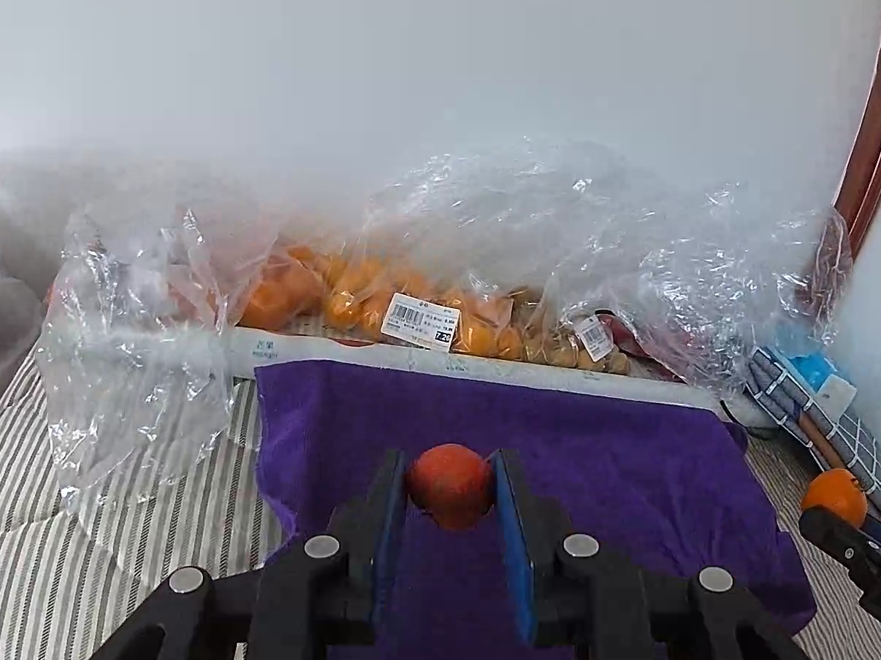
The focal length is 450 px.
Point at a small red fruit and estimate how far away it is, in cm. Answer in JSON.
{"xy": [449, 480], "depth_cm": 11.4}
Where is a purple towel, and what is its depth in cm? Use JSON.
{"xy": [648, 477], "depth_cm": 30.0}
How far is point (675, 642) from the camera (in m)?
0.062
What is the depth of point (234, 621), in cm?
6.3
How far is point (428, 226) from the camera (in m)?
0.378
